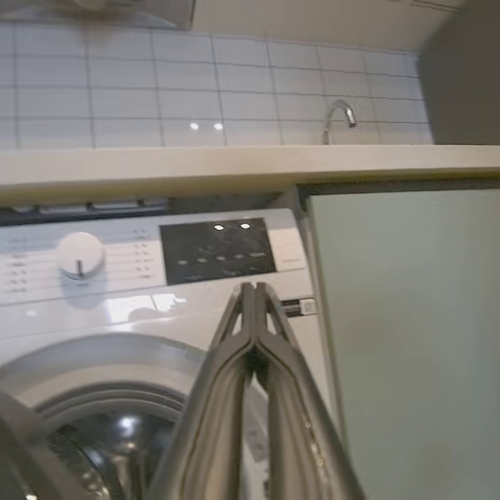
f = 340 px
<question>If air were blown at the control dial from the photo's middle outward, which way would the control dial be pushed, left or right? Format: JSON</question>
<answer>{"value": "left"}</answer>
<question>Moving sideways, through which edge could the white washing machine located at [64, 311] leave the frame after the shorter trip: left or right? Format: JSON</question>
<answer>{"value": "left"}</answer>
